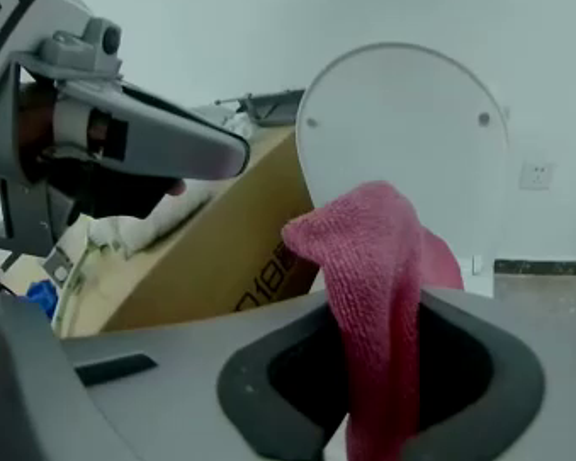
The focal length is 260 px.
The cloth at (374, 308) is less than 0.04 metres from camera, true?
Nope.
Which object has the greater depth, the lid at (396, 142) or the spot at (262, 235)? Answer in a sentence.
Of the lid at (396, 142) and the spot at (262, 235), the camera is farther from the spot at (262, 235).
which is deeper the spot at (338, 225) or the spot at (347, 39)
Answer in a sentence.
In this photo, of the spot at (338, 225) and the spot at (347, 39), the more distant one is the spot at (347, 39).
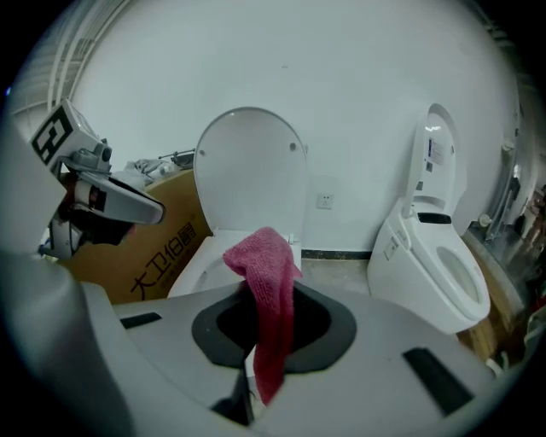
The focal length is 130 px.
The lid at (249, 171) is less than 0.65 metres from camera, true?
Yep.
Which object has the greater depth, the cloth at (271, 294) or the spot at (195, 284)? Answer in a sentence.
Of the cloth at (271, 294) and the spot at (195, 284), the camera is farther from the spot at (195, 284).
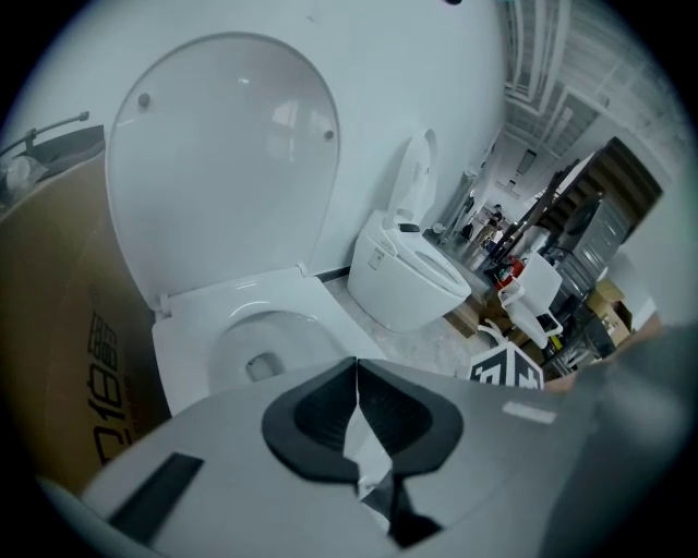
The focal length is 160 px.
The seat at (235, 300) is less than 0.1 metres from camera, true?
Nope.
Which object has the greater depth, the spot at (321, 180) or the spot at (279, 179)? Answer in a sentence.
Of the spot at (321, 180) and the spot at (279, 179), the camera is farther from the spot at (321, 180).
